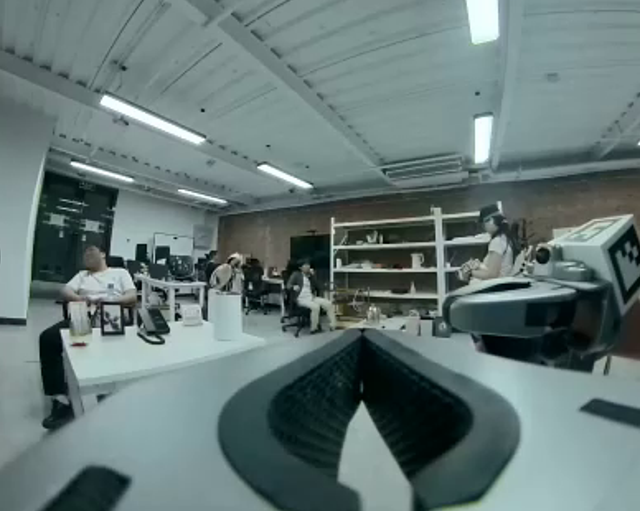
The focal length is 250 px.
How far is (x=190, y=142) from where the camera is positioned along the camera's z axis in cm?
325.2

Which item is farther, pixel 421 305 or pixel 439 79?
pixel 421 305

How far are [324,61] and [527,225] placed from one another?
3993 mm

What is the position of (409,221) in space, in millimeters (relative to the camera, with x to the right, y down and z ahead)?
(1525, -552, 4011)

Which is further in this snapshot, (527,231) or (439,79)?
(527,231)

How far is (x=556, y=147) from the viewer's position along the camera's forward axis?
2710mm

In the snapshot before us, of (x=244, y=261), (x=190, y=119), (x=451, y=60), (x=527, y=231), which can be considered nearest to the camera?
(x=451, y=60)

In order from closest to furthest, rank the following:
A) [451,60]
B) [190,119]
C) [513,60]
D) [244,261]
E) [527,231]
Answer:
[513,60], [451,60], [190,119], [527,231], [244,261]

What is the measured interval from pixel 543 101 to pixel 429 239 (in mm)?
2811

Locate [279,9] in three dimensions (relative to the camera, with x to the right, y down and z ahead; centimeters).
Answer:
(-37.6, -176.1, 128.3)

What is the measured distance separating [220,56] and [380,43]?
145.9cm

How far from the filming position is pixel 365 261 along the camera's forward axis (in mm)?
4809

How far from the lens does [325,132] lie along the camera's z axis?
3.16 metres

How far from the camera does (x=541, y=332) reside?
0.14 m

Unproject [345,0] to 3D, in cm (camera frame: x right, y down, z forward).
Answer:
(11.0, -176.2, 117.7)

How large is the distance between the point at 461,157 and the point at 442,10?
2.69 m

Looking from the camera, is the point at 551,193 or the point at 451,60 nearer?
the point at 451,60

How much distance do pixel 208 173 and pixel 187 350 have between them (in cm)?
476.0

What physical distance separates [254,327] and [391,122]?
398.9 cm

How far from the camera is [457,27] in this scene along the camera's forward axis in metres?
1.22

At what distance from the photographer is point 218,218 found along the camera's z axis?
21.507 feet

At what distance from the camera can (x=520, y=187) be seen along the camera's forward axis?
11.032ft

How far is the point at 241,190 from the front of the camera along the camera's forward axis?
19.738 ft
